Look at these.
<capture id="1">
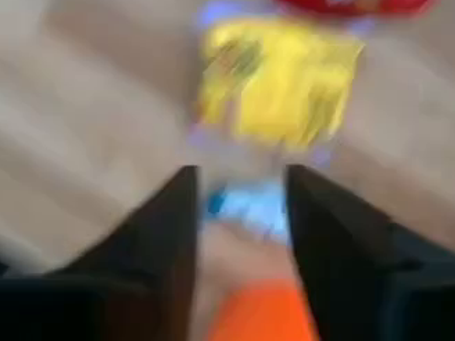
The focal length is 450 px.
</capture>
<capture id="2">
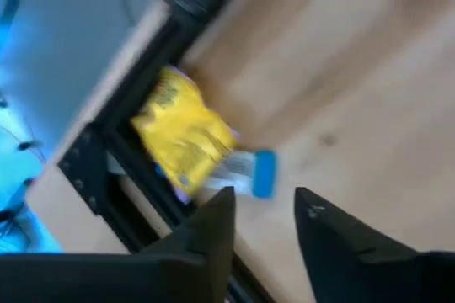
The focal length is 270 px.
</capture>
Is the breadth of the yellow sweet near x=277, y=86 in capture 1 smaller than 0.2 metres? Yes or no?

yes

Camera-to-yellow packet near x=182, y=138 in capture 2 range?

Its depth is about 0.194 metres.

